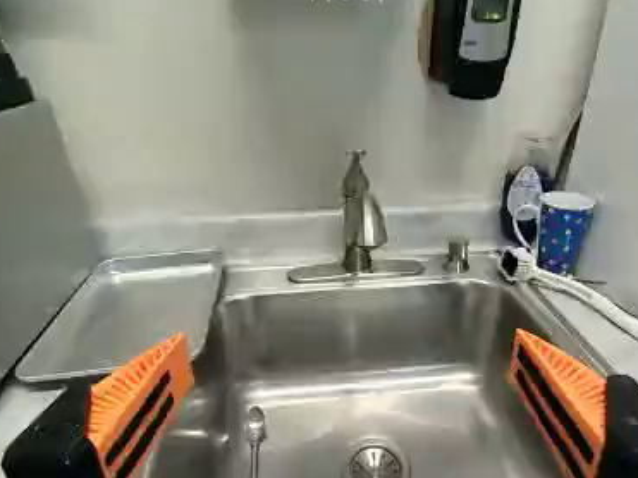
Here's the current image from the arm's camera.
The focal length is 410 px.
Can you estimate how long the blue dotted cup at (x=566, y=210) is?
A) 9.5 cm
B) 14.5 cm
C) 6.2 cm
B) 14.5 cm
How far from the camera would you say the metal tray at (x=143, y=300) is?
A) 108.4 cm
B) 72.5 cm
B) 72.5 cm
